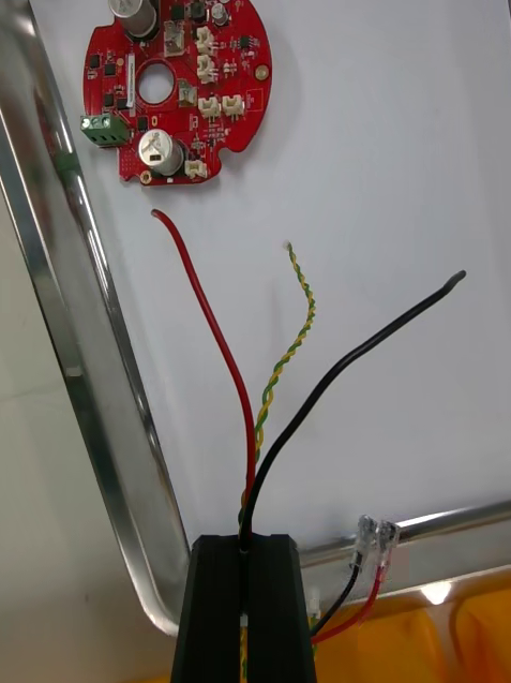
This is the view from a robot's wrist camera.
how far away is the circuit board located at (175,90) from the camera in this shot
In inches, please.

7.5 in.

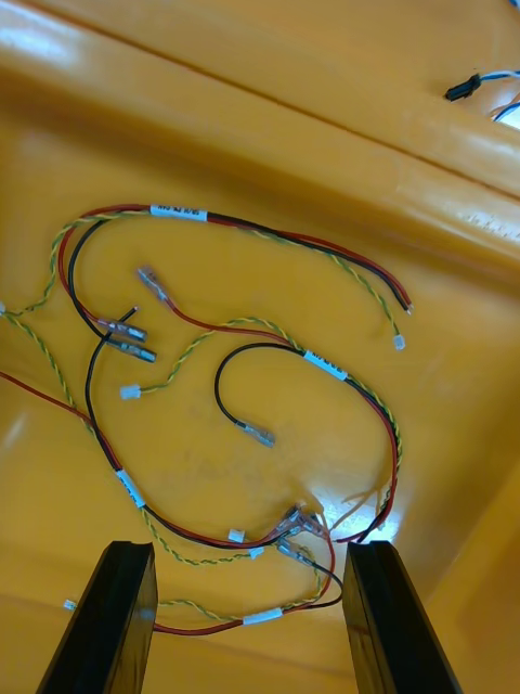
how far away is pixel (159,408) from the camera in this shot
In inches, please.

8.2 in.

